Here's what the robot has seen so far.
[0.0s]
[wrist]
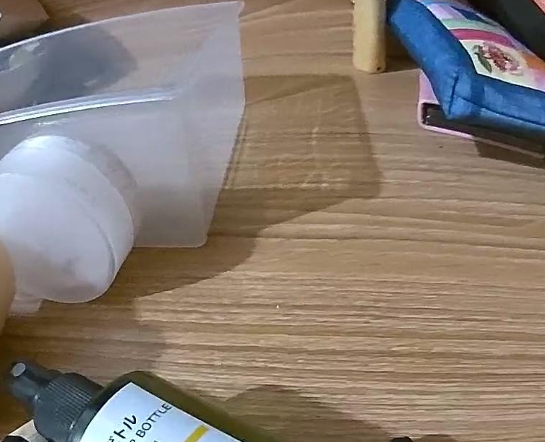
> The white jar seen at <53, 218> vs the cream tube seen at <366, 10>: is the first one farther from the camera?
No
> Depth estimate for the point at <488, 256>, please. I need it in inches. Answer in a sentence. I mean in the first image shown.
The point at <488, 256> sits about 7 inches away.
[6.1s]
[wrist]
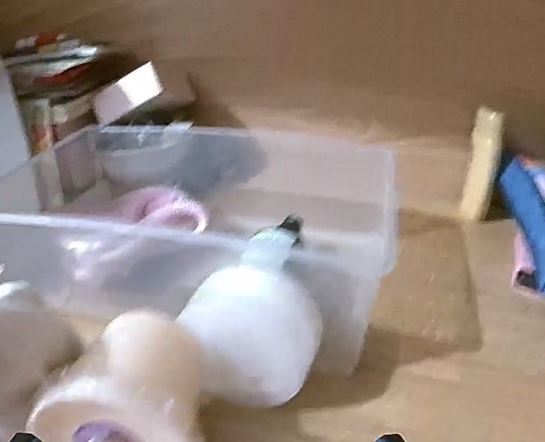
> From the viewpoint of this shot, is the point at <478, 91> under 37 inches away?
Yes
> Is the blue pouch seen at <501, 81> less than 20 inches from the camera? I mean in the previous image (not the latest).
Yes
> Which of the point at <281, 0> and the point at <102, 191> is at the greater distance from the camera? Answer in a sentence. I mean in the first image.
It's the point at <281, 0>.
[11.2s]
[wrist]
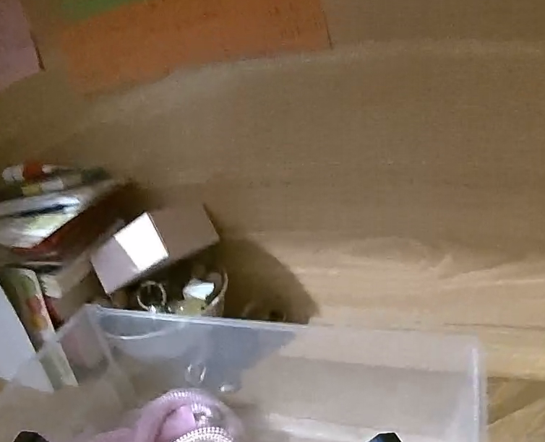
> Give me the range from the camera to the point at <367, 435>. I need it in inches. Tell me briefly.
Estimated at 10 inches.
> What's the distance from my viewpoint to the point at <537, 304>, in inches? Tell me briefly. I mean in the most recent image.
12 inches.
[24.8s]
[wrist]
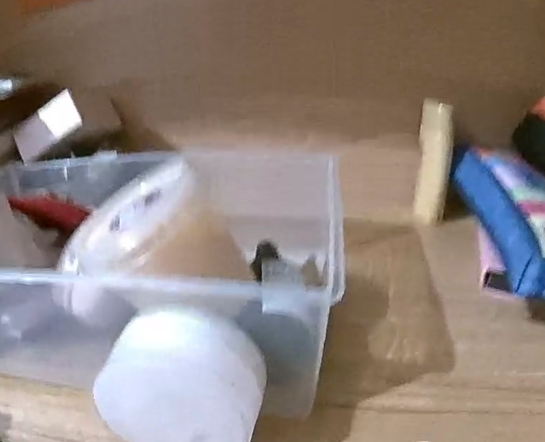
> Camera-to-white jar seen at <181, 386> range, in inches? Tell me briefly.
Somewhere near 6 inches.
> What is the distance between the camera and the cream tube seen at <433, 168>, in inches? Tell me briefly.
Around 14 inches.
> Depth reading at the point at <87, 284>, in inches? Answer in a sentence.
I'd say 6 inches.
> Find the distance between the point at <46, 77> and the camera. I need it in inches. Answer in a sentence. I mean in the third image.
It's 14 inches away.
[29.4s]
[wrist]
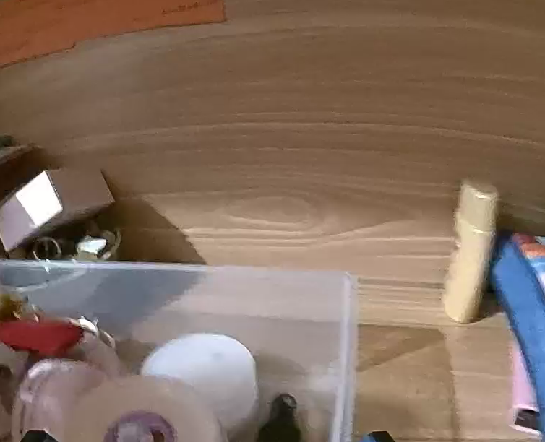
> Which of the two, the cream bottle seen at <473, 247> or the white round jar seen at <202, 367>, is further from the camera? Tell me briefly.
Looks like the cream bottle.
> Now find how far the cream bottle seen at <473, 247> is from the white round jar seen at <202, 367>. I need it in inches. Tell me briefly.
Around 8 inches, point to point.
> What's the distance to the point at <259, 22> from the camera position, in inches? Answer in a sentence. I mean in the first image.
The camera is 15 inches from the point at <259, 22>.
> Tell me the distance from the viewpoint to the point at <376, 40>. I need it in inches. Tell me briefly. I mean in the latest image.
Maybe 11 inches.
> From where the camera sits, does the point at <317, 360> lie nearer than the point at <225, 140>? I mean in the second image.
Yes
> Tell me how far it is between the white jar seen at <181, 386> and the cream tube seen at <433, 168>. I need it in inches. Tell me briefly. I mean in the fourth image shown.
Estimated: 11 inches.
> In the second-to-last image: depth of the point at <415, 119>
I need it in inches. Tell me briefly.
15 inches from the camera.
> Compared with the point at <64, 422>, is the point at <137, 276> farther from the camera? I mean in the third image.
Yes
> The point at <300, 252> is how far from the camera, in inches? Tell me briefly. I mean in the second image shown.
Maybe 8 inches.
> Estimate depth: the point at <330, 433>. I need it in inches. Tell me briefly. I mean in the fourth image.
7 inches.
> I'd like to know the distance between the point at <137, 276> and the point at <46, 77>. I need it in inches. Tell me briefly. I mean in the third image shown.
roughly 8 inches
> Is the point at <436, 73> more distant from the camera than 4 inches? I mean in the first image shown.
Yes
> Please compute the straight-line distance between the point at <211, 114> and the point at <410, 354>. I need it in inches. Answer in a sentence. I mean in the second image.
That's roughly 13 inches.
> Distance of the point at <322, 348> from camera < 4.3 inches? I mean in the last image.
No
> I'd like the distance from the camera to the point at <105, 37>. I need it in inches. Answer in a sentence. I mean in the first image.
I'd estimate 11 inches.
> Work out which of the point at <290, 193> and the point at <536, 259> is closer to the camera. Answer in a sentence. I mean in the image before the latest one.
It looks like the point at <536, 259> is nearer.
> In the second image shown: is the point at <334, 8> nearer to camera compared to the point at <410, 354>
No
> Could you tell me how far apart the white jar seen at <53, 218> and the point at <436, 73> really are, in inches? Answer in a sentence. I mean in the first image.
It's about 8 inches.
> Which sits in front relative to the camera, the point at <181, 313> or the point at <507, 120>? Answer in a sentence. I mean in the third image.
The point at <507, 120> is in front.
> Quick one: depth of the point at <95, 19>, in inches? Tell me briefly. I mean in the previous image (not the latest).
15 inches or so.
